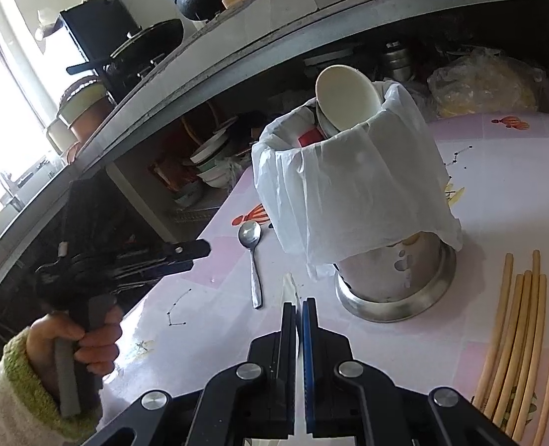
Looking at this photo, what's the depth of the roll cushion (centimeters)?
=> I can't find the roll cushion in this picture.
what depth is the white spoon at
Give it in centimeters.
=> 20.8 cm
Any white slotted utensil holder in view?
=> no
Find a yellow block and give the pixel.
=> I don't see any yellow block in this image.
Point to a white plastic bag, then give the depth in centimeters.
=> 350,192, 16.4 cm
